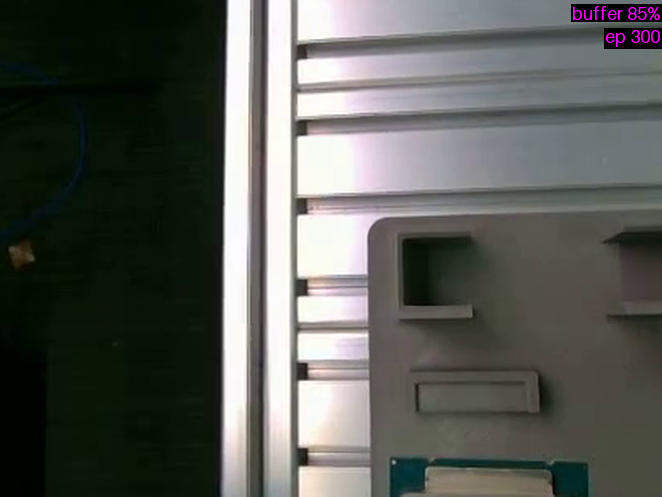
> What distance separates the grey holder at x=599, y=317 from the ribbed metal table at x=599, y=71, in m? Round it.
About 0.12 metres, straight-line.
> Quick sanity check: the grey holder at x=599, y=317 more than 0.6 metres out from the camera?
no
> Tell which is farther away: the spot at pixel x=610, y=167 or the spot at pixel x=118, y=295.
The spot at pixel x=118, y=295 is the more distant one.
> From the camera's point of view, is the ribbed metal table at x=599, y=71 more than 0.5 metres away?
no
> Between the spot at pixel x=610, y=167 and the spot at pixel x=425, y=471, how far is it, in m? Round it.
Roughly 0.21 metres.
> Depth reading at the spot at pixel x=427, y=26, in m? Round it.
Roughly 0.32 metres from the viewpoint.
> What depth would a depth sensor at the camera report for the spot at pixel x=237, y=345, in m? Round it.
It's roughly 0.32 metres from the lens.
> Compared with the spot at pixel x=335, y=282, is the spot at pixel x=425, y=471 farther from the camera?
no
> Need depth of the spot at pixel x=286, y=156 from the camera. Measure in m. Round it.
Depth: 0.32 metres.
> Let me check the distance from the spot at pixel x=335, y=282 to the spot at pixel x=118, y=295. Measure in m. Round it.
About 1.01 metres apart.
